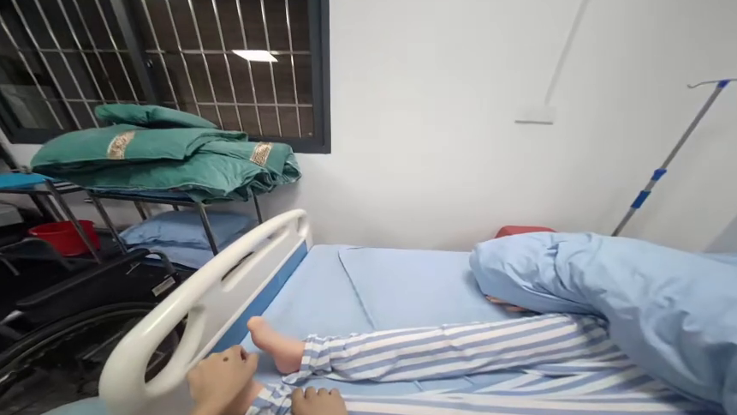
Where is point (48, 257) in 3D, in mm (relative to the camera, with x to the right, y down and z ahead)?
(-1393, 289, 1112)

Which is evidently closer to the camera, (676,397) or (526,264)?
(676,397)

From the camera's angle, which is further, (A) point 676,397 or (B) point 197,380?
(A) point 676,397

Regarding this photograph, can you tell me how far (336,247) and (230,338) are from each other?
636mm

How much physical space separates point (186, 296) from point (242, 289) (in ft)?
0.491

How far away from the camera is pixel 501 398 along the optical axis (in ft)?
1.280

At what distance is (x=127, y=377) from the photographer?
0.305 metres

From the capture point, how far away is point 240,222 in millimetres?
1524

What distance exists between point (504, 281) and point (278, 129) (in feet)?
4.967

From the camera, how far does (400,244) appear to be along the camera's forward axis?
5.510ft

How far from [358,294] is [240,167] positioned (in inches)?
31.82

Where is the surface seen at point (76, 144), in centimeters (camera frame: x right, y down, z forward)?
(-113.8, -31.0, 109.5)

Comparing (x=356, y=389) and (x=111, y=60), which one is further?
(x=111, y=60)

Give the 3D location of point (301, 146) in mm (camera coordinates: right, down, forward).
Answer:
(-342, -391, 1439)

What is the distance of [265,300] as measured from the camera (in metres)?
0.699

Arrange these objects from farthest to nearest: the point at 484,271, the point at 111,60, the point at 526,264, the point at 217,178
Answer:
the point at 111,60
the point at 217,178
the point at 484,271
the point at 526,264

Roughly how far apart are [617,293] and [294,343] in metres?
0.633

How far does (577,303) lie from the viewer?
585mm

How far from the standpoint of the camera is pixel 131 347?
0.324m

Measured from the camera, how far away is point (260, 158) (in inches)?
46.76

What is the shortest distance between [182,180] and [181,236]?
561 mm

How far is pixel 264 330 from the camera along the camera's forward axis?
0.470 metres

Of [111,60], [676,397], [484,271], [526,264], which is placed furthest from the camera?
[111,60]
